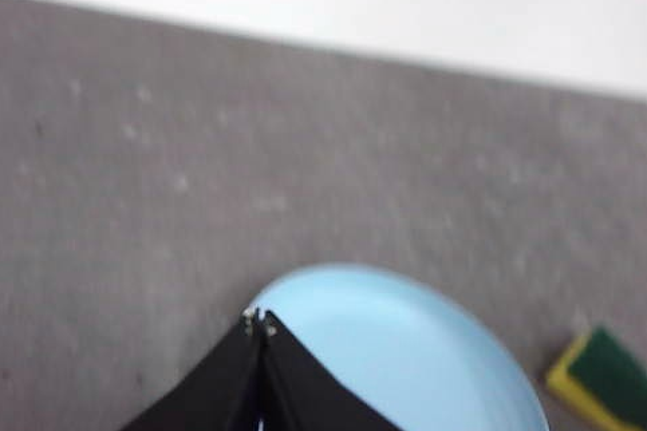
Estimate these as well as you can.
[request] How should the gripper move laterally to back off from the sponge: to the right or to the left?
[reply] Left.
[request] What horizontal direction, left or right, takes the sponge to the plate at pixel (410, 355) in this picture?
[reply] Left.
[request] Should the gripper move up or down in the image if it needs to get away from the plate at pixel (410, 355)?
[reply] Up.
[request] As seen in this image, should the gripper go up or down to move away from the sponge?
[reply] Up.
